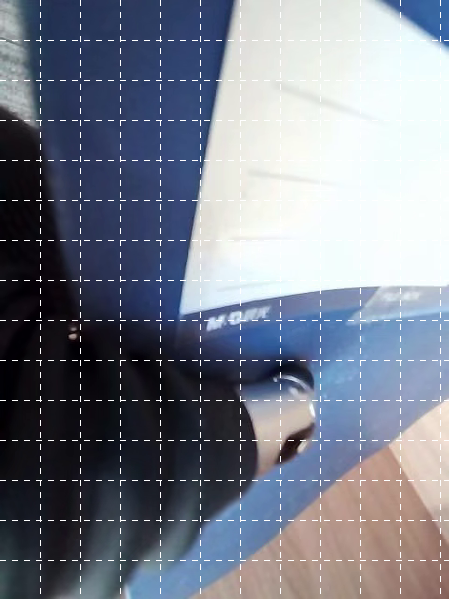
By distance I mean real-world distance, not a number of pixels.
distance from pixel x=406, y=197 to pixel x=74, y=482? It's about 0.100 metres.
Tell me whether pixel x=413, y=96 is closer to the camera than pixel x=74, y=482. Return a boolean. false
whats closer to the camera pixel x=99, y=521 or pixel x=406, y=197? The nearer one is pixel x=99, y=521.
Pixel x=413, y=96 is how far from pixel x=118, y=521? roughly 0.102 metres
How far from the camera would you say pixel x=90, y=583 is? Looks like 0.048 metres.
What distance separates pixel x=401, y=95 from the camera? The camera is 0.063 metres from pixel x=401, y=95.
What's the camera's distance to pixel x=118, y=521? Somewhere near 0.049 metres.
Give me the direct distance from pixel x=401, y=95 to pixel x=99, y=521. About 0.099 metres apart.
